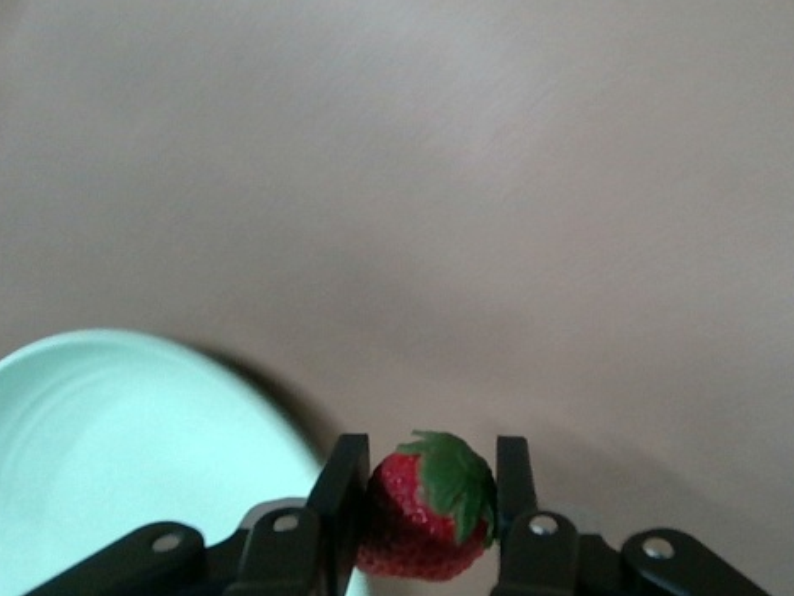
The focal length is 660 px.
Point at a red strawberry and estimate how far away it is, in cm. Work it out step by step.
Pixel: (430, 496)
Endpoints: (421, 577), (440, 434)
Span in the image = √((440 - 421)² + (577 - 434)²) = 144 px
Physical span ≈ 3.1 cm
Depth = focal length × physical span / span in the image = 660 × 3.1 / 144 = 14.2 cm
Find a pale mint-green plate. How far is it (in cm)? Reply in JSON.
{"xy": [99, 433], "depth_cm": 26.6}
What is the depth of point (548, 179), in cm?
22.7
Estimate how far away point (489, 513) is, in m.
0.15
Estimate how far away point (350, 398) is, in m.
0.25
